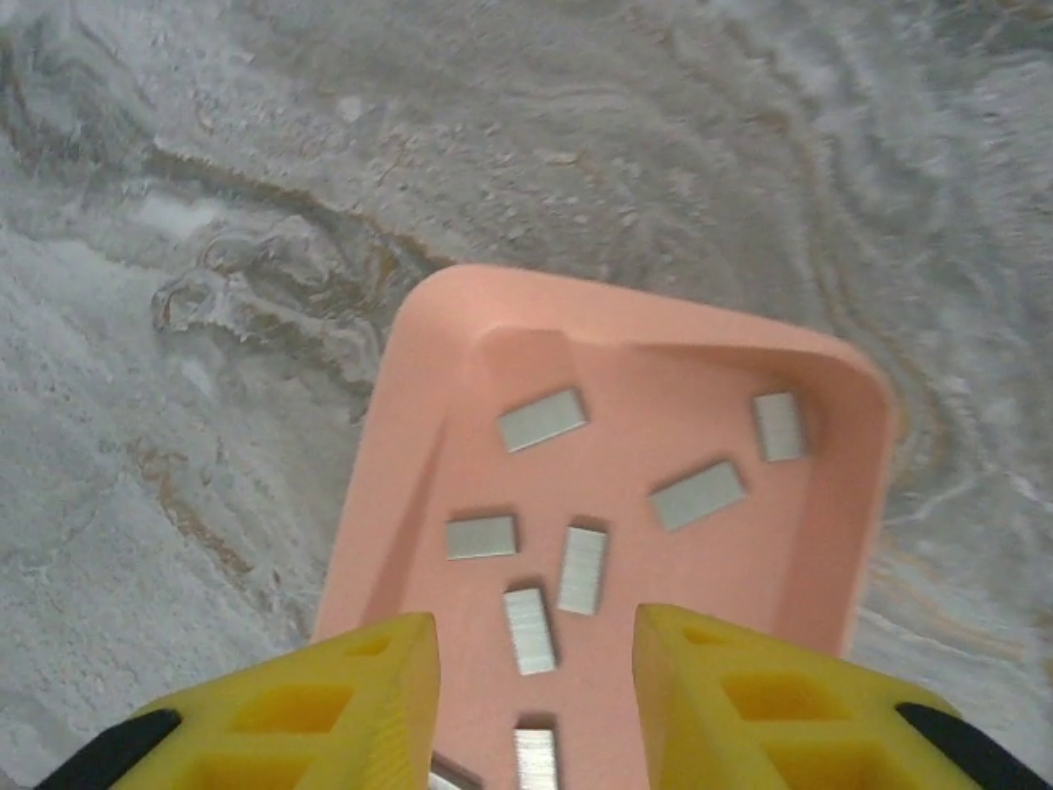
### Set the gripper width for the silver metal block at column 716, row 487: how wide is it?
1 cm

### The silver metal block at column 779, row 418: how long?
2 cm

